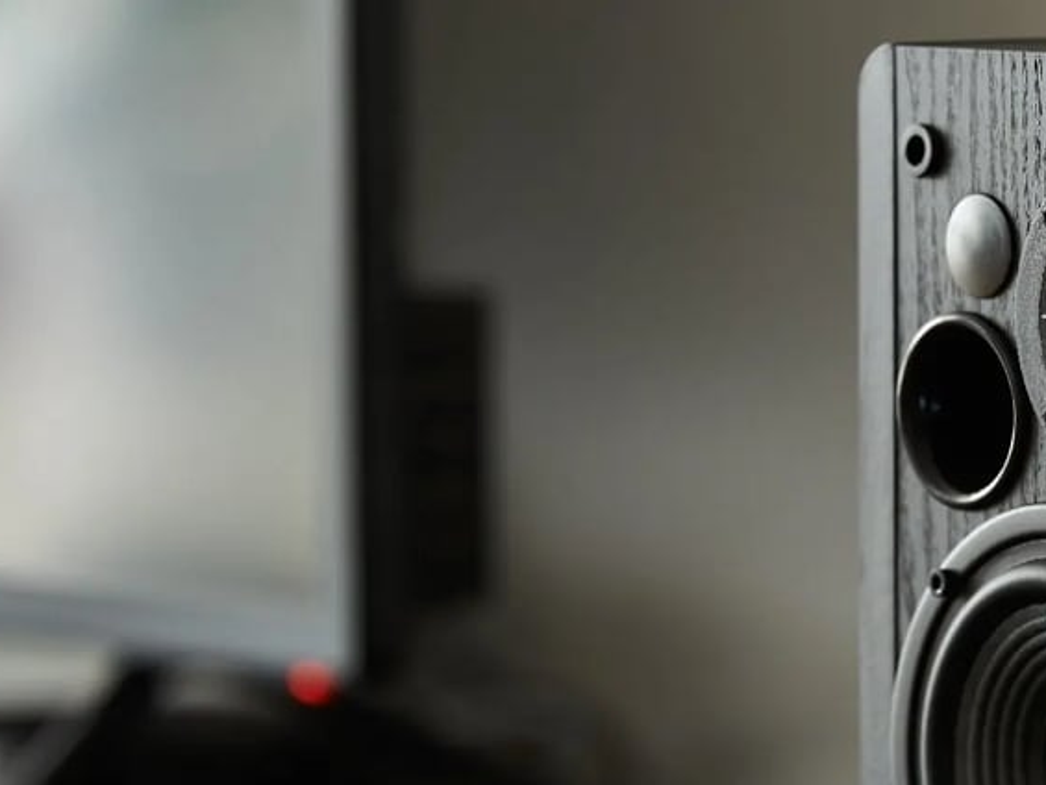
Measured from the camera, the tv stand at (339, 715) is 1.59 meters away.
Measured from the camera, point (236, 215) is 1.51 meters away.
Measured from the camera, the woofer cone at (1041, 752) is 1.12 meters away.
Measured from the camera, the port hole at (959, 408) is 1.12 meters away.
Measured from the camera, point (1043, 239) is 1.09 meters away.
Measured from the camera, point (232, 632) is 1.52 meters away.
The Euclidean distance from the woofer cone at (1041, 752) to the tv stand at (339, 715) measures 0.51 meters.
